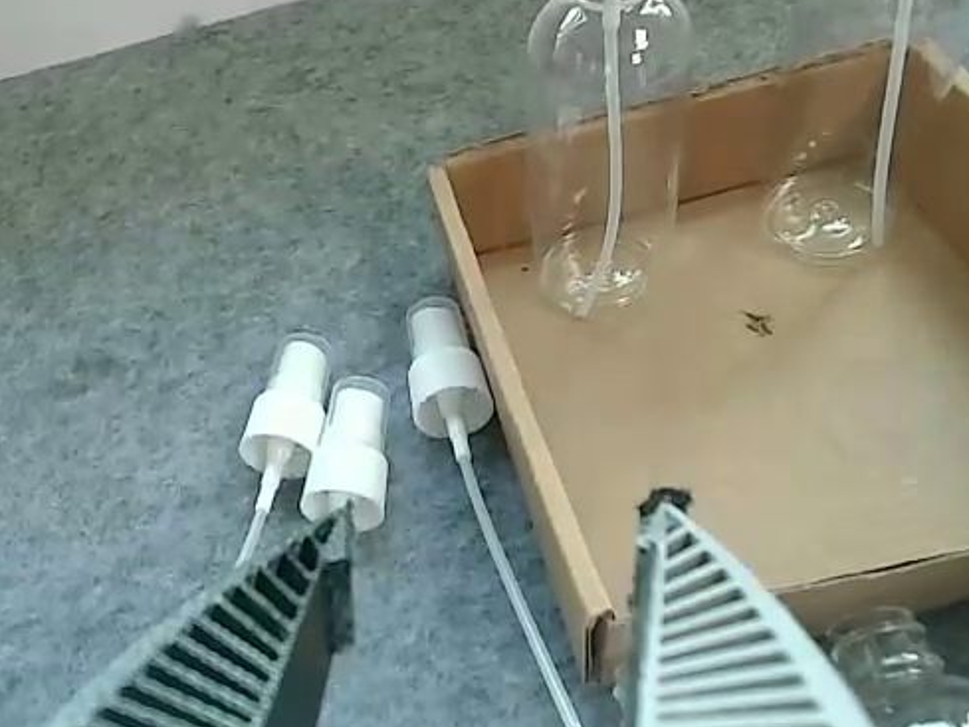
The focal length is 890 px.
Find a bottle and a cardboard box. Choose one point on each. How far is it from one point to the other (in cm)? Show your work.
Bottle: at (609, 40), depth ≈ 21.3 cm
Cardboard box: at (839, 442), depth ≈ 23.8 cm
Difference in the image plane ≈ 11.8 cm
Depth difference = 23.8 − 21.3 = 2.5 cm
Distance = √(difference in the image plane² + depth difference²) = √(11.8² + 2.5²) = 12.1 cm
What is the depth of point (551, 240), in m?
0.26
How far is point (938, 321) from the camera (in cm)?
25.5
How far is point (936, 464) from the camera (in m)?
0.23
